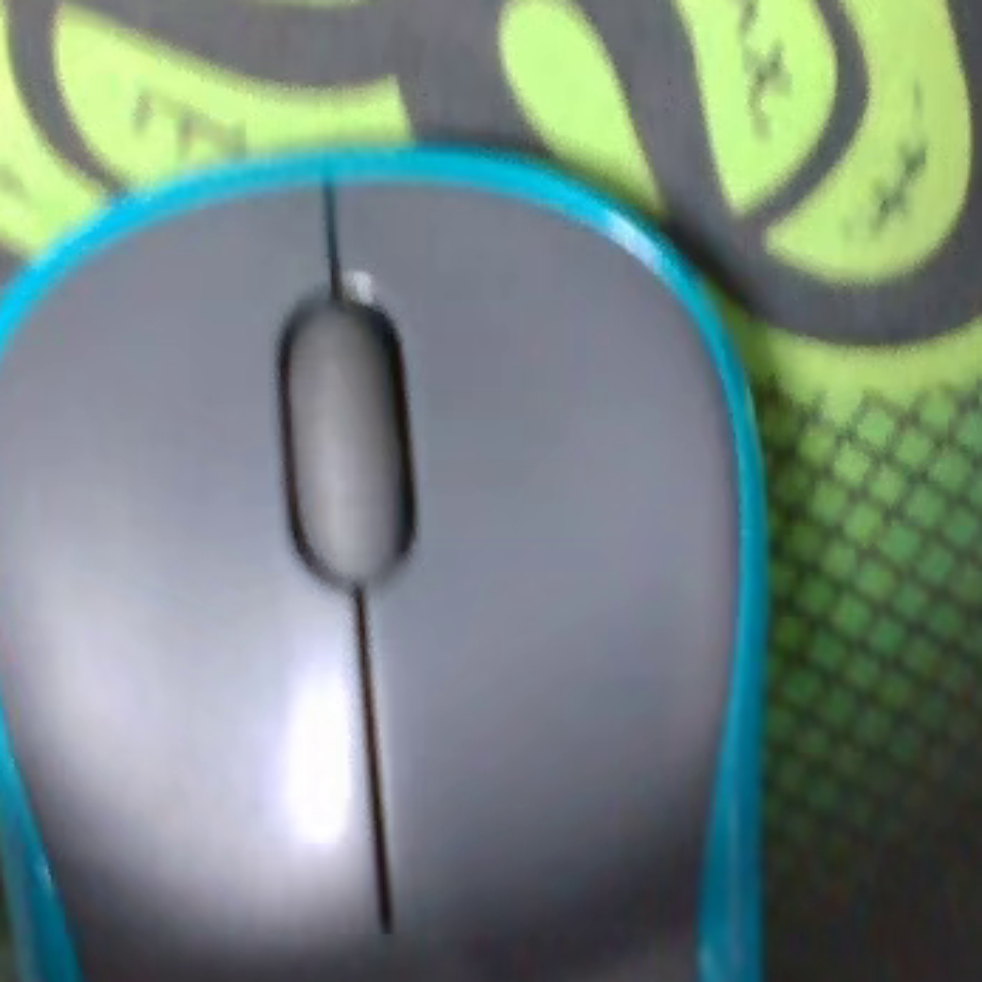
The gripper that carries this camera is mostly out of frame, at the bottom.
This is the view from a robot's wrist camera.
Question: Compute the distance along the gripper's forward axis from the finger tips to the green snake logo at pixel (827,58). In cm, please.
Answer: 3.3

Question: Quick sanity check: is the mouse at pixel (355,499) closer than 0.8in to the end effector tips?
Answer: No.

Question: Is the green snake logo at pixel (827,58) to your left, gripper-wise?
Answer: No.

